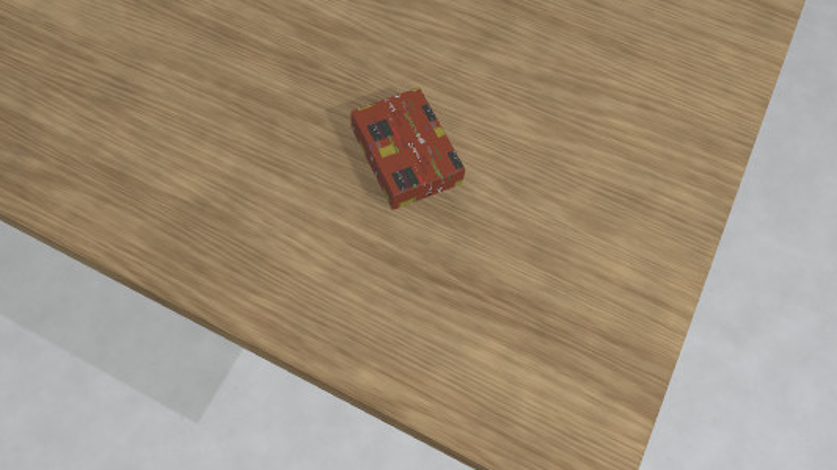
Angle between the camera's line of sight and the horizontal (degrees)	64
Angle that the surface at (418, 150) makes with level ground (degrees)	0
